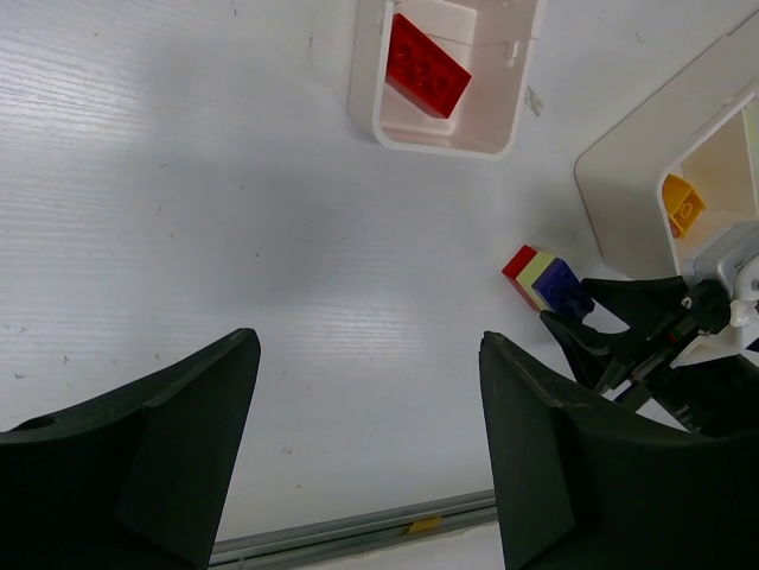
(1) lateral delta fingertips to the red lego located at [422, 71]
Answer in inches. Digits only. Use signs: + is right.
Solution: +1.2
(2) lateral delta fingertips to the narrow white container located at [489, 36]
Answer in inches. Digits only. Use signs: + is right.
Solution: +3.0
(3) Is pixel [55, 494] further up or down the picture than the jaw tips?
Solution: down
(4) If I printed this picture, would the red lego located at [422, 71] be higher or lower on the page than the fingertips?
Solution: higher
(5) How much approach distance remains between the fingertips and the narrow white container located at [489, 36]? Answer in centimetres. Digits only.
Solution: 23.9
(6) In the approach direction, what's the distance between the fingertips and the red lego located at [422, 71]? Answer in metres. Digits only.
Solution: 0.207
